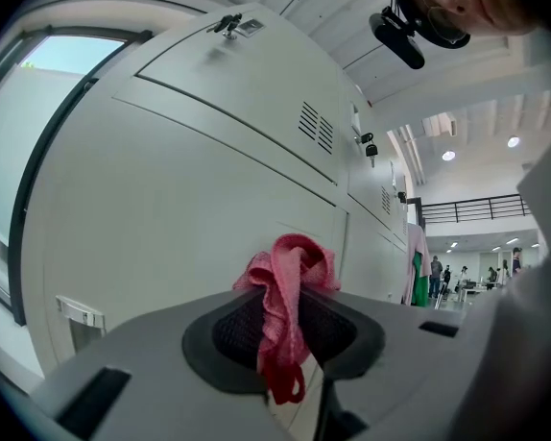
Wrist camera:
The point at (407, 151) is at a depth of 315 cm.
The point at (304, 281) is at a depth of 10 cm.
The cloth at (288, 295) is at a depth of 9 cm.
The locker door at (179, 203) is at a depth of 9 cm.
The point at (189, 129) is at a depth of 9 cm.
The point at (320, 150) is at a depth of 18 cm.
